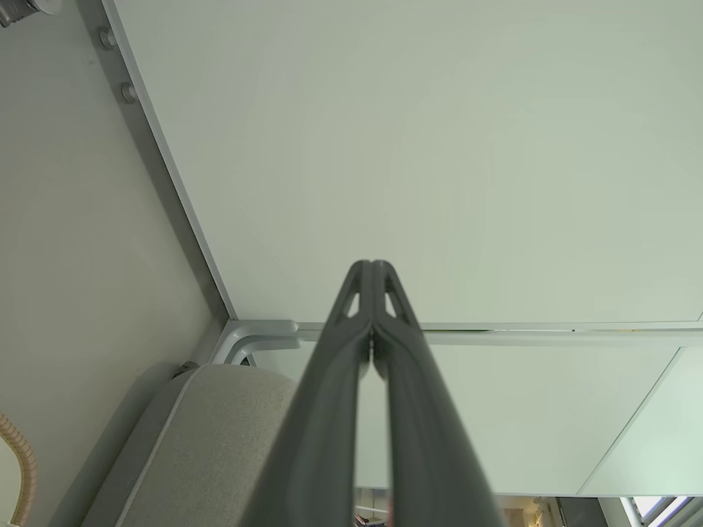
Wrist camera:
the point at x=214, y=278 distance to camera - 850 millimetres
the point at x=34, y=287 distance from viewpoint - 496 millimetres
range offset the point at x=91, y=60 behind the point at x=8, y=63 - 126 millimetres
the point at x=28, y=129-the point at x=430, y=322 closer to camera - the point at x=28, y=129
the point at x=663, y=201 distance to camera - 607 millimetres
